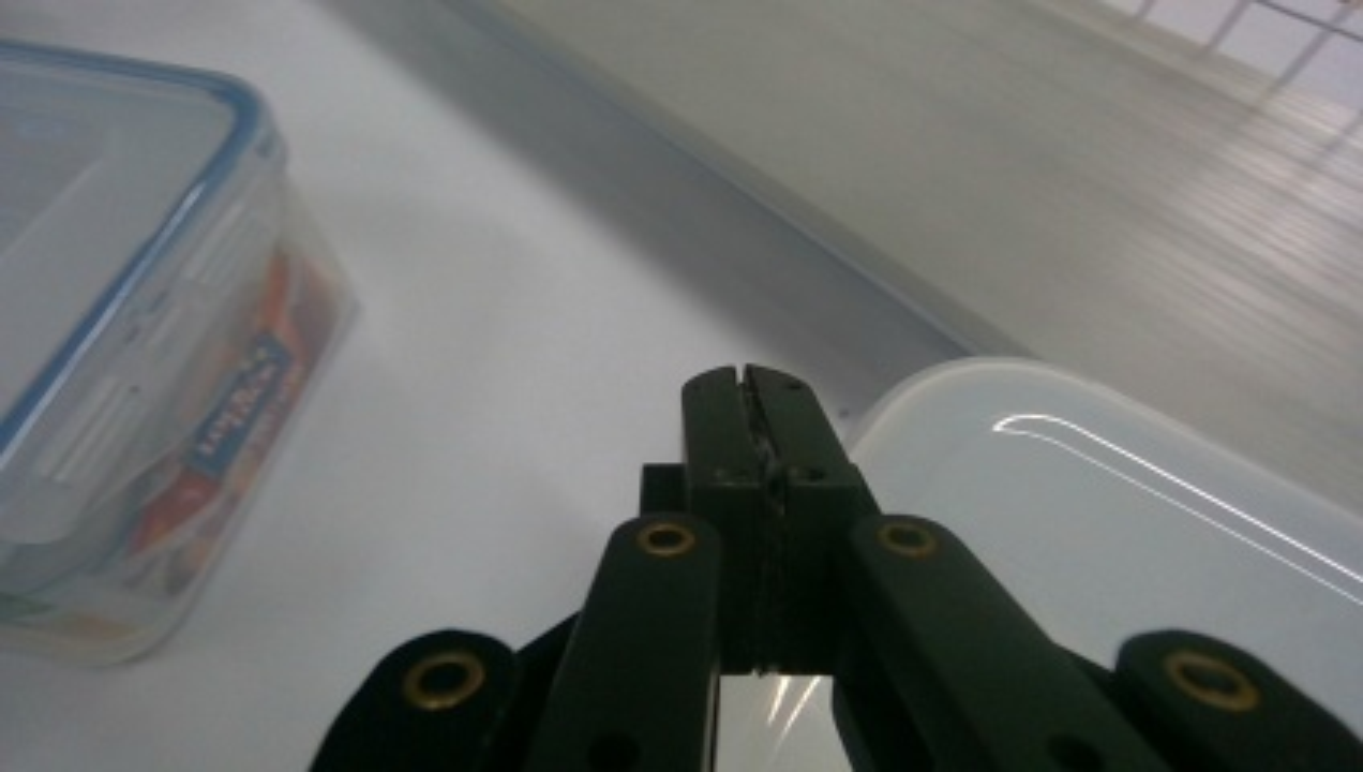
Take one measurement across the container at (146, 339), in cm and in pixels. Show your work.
Real size ~ 12.8 cm
Edge pixels: (170, 69), (170, 635)
Apparent size = 635 - 69 = 566 px
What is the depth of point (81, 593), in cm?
13.6
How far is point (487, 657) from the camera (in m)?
0.059
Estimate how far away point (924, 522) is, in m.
0.077
